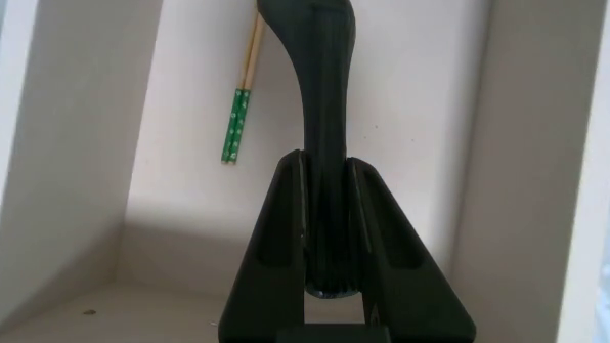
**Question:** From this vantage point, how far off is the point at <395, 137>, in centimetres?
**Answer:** 33.7 centimetres.

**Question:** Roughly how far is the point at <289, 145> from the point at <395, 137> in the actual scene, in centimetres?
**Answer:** 10.7 centimetres.

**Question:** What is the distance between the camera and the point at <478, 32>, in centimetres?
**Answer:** 32.5 centimetres.

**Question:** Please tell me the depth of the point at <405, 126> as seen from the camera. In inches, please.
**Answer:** 13.3 inches.

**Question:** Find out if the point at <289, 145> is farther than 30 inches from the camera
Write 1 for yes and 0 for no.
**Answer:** 0

